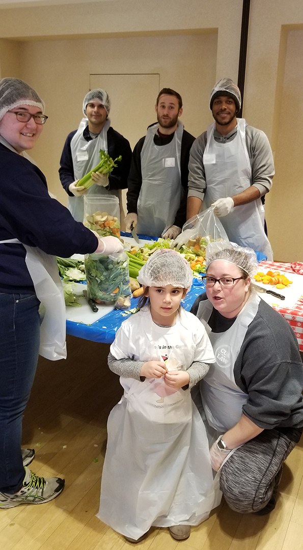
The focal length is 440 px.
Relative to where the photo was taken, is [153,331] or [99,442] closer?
[153,331]

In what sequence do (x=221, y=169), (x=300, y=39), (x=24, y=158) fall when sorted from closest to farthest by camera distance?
(x=24, y=158), (x=221, y=169), (x=300, y=39)

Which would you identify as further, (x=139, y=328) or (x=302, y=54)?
(x=302, y=54)

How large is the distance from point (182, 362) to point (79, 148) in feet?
7.44

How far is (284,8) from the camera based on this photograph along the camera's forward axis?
393 centimetres

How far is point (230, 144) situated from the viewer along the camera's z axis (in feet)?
9.45

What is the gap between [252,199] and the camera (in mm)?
2867

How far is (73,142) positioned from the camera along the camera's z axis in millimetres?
3428

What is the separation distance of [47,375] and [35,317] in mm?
1318

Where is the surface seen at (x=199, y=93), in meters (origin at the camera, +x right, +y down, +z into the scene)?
(0.52, -1.97, 4.79)

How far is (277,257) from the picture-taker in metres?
5.10

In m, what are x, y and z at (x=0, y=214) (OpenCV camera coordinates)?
(-0.53, -0.21, 1.54)

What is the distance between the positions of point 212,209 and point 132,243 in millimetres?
567

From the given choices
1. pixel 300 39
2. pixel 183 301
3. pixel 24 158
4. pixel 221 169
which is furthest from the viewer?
pixel 300 39

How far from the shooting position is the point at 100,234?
208 centimetres

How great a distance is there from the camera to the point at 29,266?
1624mm

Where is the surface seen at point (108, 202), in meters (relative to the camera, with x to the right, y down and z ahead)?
(-0.20, -0.34, 2.08)

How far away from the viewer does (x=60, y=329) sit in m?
1.85

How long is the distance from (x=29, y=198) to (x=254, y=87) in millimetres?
3353

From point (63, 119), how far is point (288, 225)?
9.99 feet

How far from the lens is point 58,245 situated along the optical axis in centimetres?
160

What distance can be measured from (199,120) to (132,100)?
0.85 meters
